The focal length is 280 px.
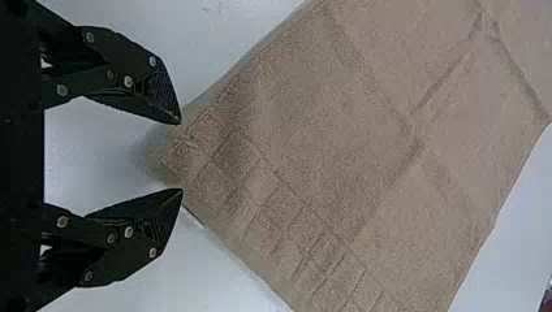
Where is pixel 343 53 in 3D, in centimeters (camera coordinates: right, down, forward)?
(6.1, -9.8, 27.4)

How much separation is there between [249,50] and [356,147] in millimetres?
134

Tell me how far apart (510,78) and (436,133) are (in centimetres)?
16.0

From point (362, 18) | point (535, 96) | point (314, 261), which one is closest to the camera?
point (314, 261)

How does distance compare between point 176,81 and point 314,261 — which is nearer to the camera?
point 176,81

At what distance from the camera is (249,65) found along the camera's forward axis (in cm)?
23.7

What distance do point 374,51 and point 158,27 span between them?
8.01 inches

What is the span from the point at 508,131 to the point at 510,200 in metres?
0.09

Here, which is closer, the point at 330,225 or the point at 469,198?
the point at 330,225

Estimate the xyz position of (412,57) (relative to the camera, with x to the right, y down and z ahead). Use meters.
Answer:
(0.144, -0.106, 0.307)

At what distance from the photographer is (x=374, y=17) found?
29.1cm

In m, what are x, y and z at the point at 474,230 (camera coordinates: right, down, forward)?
(0.231, 0.090, 0.333)

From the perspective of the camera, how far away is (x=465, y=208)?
32.8 centimetres

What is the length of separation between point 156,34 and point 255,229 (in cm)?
17.0

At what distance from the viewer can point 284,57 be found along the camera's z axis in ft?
0.82

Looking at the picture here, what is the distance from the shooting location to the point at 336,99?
0.27 metres

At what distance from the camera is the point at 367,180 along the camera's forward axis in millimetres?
277

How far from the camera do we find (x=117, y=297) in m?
0.19

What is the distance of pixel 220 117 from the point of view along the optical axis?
0.23 metres

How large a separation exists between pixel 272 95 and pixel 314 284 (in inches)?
6.68

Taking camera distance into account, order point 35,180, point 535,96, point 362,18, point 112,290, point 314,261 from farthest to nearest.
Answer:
1. point 535,96
2. point 362,18
3. point 314,261
4. point 112,290
5. point 35,180

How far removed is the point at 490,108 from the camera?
0.35 metres

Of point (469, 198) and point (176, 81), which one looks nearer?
point (176, 81)
